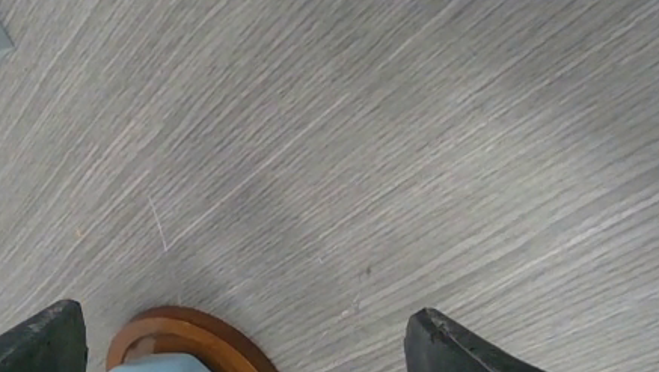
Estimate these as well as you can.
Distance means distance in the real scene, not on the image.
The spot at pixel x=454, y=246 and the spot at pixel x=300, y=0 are eleven centimetres apart.
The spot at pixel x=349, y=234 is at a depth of twenty-seven centimetres.
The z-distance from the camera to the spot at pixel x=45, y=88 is thirty centimetres.
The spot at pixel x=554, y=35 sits twenty-one centimetres from the camera.
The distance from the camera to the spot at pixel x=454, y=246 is twenty-five centimetres.
